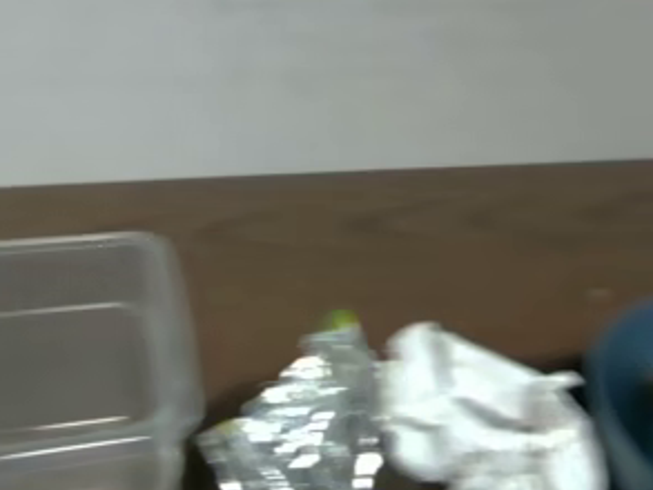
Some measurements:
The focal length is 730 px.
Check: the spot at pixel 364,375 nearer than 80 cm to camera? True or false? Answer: true
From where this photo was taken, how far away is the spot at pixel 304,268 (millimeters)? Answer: Estimated at 488 mm.
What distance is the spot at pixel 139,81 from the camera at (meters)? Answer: I'd say 0.563 m.
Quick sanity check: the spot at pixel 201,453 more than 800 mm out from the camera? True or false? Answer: false
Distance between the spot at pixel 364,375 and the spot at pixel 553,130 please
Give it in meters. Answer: Somewhere around 0.421 m.
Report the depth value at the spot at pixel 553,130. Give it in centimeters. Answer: Close to 66.0 cm.
